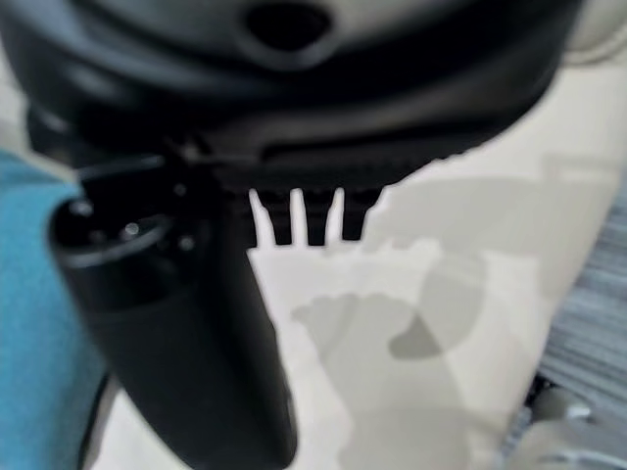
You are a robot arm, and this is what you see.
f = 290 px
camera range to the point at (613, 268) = 74 cm
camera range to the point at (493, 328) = 23 cm
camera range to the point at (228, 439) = 9 cm
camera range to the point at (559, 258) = 24 cm
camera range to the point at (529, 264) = 23 cm
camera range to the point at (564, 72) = 23 cm
